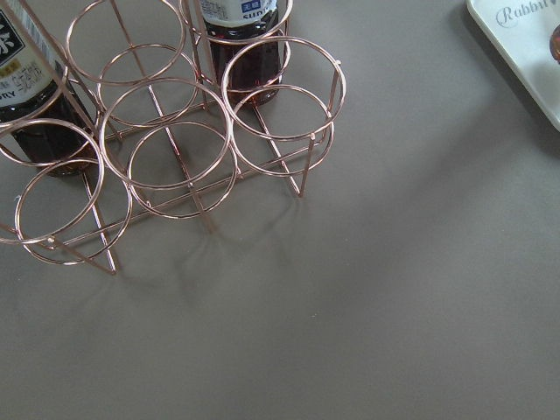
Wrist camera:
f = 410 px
Q1. Depth of the spot at pixel (493, 164) from the viewer?
A1. Its depth is about 401 mm.

Q2. Estimate the camera's range to the spot at pixel (213, 175).
A2. 389 mm, roughly.

Q3. How long would a straight line from the spot at pixel (213, 175) to the spot at pixel (491, 364) be?
A3. ~294 mm

Q4. How far is the spot at pixel (115, 269) from where the picture was taken?
A4. I'd say 354 mm.

Q5. Quick one: depth of the spot at pixel (87, 224)?
A5. Approximately 369 mm.

Q6. So how far away from us is the spot at pixel (74, 161) in this picture?
A6. Estimated at 339 mm.

Q7. please estimate depth for the spot at pixel (352, 275)
A7. Close to 360 mm.

Q8. Work out how far the spot at pixel (491, 364) is from the camera's viewpoint.
A8. About 337 mm.

